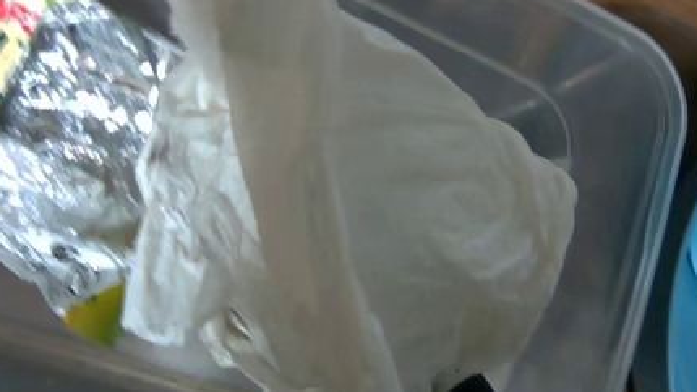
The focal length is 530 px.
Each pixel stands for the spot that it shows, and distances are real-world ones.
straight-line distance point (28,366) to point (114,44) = 10.5 cm.
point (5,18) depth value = 17.4 cm.
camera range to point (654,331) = 16.9 cm.
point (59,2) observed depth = 17.7 cm.
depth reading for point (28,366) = 17.7 cm.
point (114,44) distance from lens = 18.0 cm.
